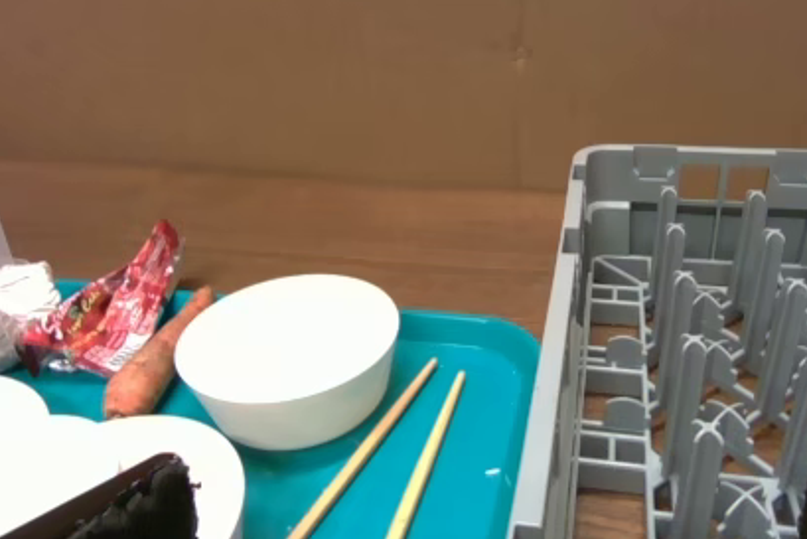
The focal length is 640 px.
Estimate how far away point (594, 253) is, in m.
0.472
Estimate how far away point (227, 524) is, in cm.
24.1
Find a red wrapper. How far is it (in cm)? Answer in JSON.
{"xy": [99, 326], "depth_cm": 42.3}
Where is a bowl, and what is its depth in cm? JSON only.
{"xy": [285, 350], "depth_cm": 38.6}
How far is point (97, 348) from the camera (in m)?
0.406
